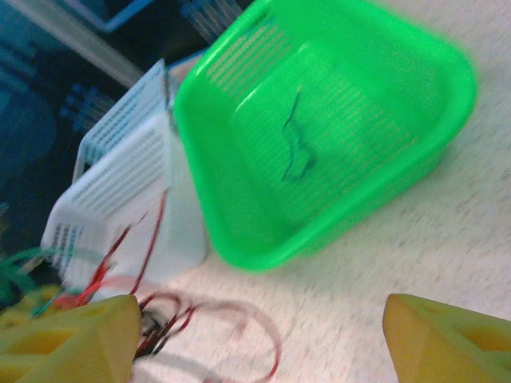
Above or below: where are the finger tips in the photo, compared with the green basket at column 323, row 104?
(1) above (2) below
(2)
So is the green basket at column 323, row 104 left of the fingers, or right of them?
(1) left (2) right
(2)
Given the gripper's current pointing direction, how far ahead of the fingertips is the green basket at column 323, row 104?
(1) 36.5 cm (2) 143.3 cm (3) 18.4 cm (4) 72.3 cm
(1)
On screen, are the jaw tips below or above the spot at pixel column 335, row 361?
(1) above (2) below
(1)
